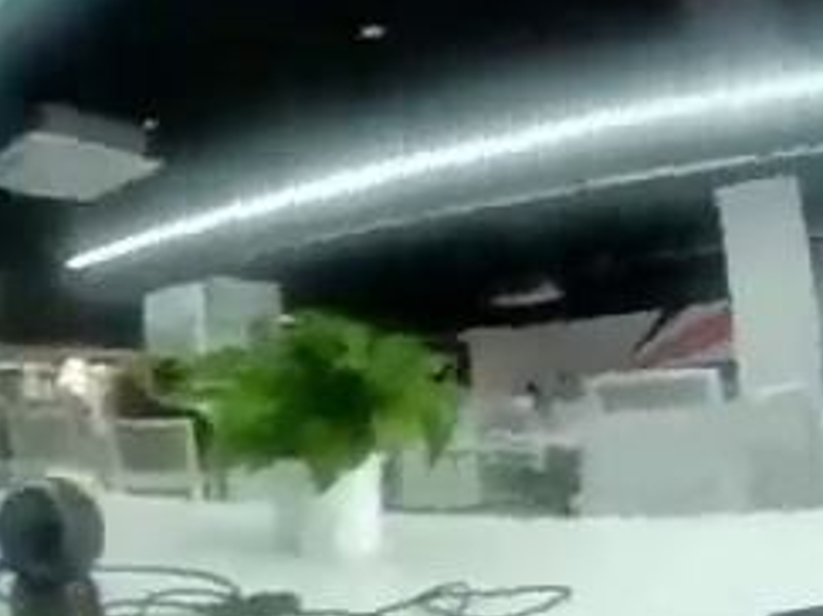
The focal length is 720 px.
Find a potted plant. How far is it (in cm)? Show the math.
Location: (320, 397)
Opposite edges: (252, 470), (407, 339)
Size in the image = sqrt((407 - 252)^2 + (470 - 339)^2) = 203 px
Physical size: about 25.4 cm
Depth = focal length * physical size / size in the image = 720 * 25.4 / 203 = 90.1 cm
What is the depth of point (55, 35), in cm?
286.1
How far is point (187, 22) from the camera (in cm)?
289.2
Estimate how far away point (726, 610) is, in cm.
49.7
